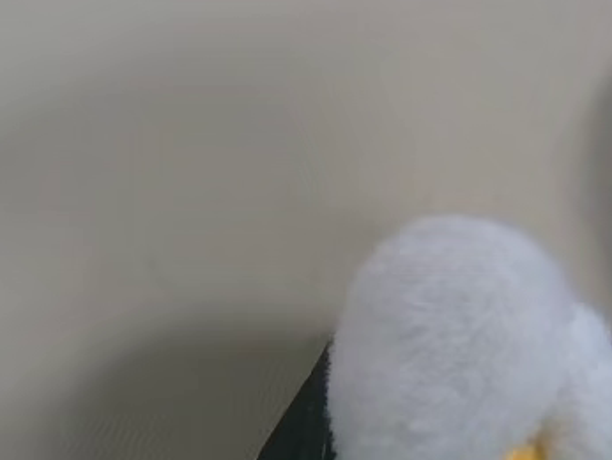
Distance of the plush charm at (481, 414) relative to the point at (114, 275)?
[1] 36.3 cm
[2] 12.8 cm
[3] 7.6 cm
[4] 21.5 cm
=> 3
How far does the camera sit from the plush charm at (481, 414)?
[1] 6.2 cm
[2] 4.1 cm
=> 1
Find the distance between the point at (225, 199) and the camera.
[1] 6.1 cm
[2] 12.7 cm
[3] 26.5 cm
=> 2
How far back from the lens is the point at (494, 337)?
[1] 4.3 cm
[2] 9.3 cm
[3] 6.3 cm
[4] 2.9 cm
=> 3
